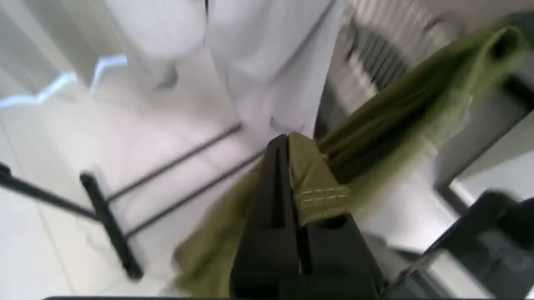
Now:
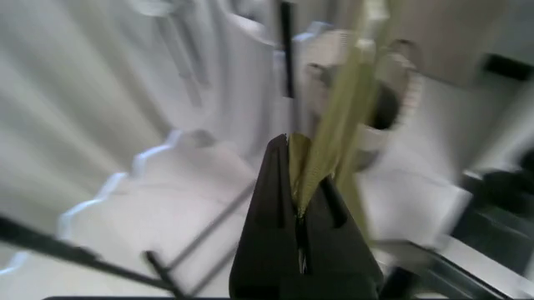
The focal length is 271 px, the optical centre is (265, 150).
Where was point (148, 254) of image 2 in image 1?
[83, 177]
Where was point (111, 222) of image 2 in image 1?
[48, 130]
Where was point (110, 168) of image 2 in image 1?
[60, 67]
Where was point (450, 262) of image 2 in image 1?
[440, 283]
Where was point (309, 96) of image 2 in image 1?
hidden
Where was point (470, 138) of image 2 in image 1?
[460, 148]
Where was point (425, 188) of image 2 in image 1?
[403, 186]
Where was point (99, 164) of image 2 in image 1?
[45, 54]
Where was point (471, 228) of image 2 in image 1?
[470, 251]
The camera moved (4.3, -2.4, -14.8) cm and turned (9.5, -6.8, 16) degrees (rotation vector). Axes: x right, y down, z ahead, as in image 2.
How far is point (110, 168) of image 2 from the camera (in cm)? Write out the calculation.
Same point in image 1: (60, 67)
Lens distortion: small
Corrected for the turn = (60, 67) rotated by (-9.5, 6.8, -16) degrees = (102, 167)
Shift in x = 102 − 110 = -8 px, too small to triangulate
Depth ≈ 124.1 cm
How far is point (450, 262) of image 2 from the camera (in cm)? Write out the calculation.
Same point in image 1: (440, 283)
Lens distortion: small
Corrected for the turn = (440, 283) rotated by (-9.5, 6.8, -16) degrees = (554, 290)
Shift in x = 554 − 450 = 104 px
Pixels from centre = 554 − 265 = 289 px
Depth = (focal length × move right − pixels from centre × move ahead) / shift = (271 × 4.3 − 289 × (-14.8)) / 104 = (1165.3 − (-4277.2)) / 104 = 5442.5 / 104 = 52.3 cm
